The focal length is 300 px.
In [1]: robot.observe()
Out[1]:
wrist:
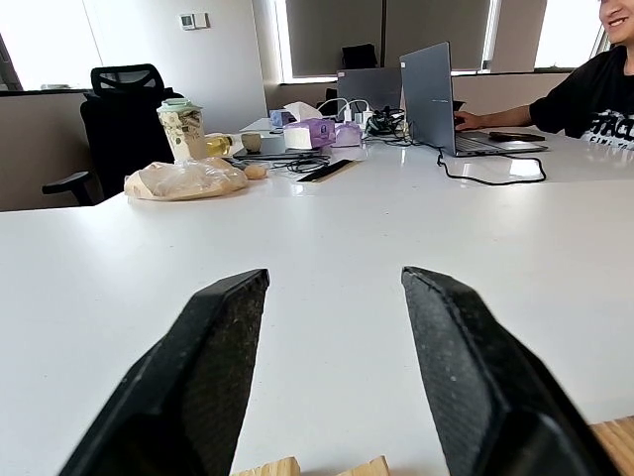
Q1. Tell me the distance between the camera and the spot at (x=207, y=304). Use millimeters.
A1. ~68 mm

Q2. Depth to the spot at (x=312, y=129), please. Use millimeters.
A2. ~869 mm

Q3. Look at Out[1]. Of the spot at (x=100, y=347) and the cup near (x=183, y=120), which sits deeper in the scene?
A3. the cup near (x=183, y=120)

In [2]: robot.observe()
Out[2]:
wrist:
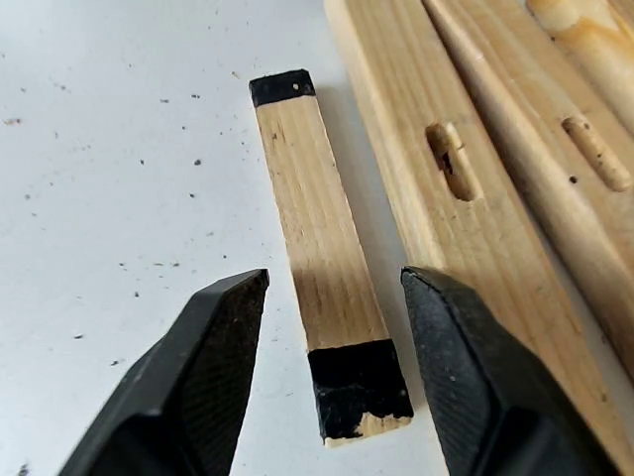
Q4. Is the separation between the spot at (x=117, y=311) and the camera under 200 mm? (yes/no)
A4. yes

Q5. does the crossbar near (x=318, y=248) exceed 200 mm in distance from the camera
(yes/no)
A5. no

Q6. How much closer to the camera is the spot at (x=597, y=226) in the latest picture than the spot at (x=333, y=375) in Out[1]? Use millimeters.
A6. 107 mm

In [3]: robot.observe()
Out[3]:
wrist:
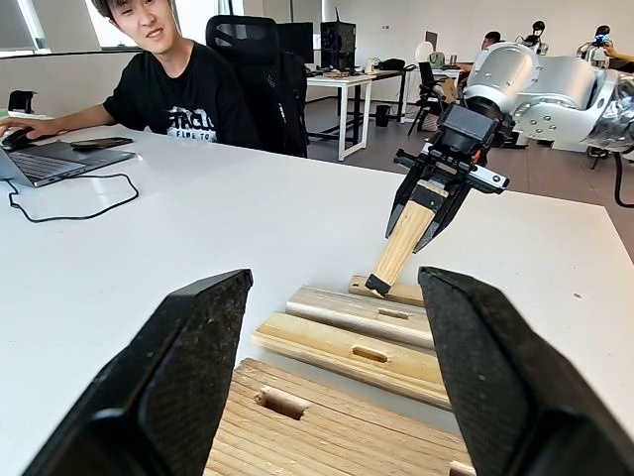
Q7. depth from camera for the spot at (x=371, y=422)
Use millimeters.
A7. ~207 mm

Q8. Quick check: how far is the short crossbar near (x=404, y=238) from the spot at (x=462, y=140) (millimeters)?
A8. ~91 mm

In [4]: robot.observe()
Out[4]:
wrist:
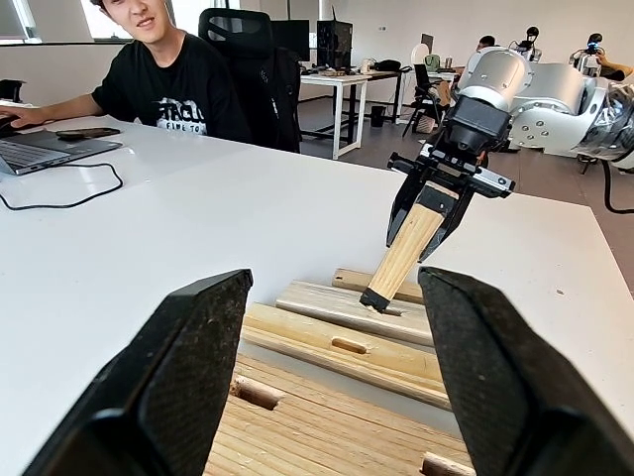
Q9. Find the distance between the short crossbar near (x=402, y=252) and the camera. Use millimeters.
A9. ~247 mm

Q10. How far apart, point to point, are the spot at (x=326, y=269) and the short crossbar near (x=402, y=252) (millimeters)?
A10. ~137 mm

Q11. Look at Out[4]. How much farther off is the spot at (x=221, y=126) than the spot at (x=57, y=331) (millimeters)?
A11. ~667 mm

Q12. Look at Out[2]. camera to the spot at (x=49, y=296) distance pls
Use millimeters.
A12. ~117 mm

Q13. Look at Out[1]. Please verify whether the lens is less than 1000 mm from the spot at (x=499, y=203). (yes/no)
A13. yes

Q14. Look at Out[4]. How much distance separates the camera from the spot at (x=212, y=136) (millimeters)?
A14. ~950 mm

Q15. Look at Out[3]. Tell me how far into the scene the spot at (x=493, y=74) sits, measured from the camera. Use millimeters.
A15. ~257 mm

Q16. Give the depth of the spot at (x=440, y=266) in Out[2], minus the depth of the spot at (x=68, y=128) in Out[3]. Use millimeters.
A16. -860 mm

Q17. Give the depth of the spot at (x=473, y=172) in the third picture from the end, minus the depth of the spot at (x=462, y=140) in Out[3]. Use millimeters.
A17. -135 mm

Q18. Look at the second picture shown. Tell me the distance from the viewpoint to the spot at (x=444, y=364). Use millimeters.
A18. ~69 mm

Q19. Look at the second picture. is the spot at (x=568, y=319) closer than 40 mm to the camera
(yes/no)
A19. no

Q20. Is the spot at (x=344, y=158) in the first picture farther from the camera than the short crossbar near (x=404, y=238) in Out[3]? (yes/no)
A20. yes

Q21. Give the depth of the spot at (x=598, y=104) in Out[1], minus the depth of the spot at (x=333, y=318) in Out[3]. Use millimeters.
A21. 598 mm

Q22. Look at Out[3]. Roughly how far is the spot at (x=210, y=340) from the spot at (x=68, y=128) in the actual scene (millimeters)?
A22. ~1264 mm

